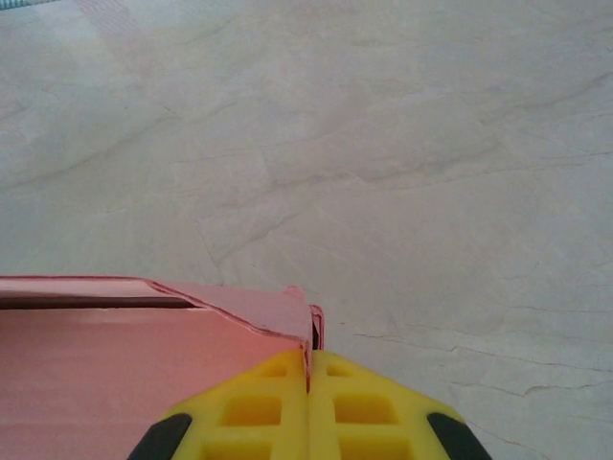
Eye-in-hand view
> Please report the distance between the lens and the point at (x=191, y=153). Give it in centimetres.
30.9 cm.
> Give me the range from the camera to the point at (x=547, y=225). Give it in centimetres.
20.8 cm.
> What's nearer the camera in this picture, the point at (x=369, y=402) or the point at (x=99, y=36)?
The point at (x=369, y=402).
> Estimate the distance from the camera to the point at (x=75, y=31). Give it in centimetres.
49.1 cm.
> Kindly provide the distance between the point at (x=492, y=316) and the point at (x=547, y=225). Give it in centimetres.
6.4 cm.
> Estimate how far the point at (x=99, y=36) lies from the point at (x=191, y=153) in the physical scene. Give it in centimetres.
28.8 cm.
